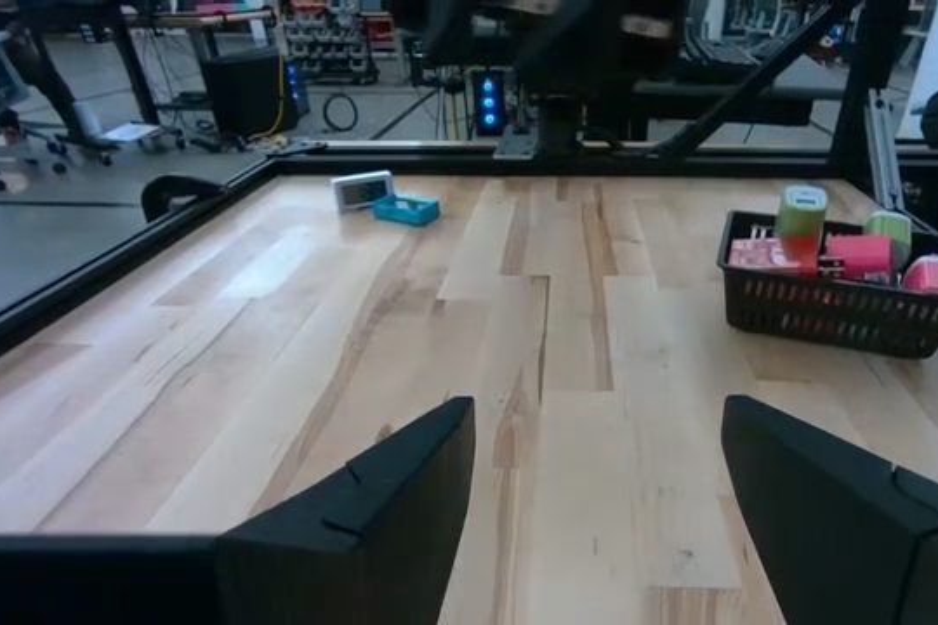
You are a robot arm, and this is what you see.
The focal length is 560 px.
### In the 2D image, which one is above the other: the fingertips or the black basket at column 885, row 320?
In the 2D image, the black basket at column 885, row 320 is above the fingertips.

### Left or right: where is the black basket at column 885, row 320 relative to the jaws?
I'd say right.

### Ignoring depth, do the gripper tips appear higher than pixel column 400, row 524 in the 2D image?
Yes.

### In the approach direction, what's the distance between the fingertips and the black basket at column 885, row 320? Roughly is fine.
About 24 cm.

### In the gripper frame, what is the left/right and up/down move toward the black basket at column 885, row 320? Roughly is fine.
Move the gripper 20 cm to the right and 7 cm down.

